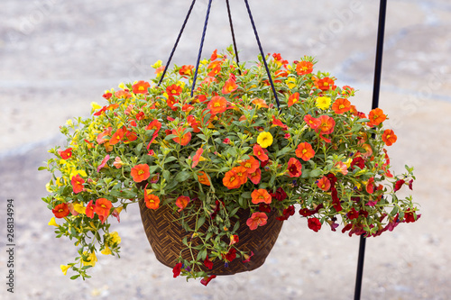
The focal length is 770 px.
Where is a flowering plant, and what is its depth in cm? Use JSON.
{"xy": [225, 159], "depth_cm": 121.2}
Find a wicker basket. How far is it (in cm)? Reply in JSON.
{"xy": [175, 234], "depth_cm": 130.6}
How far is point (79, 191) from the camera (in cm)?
123.5
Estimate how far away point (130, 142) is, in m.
1.29
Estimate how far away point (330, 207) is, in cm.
127.3
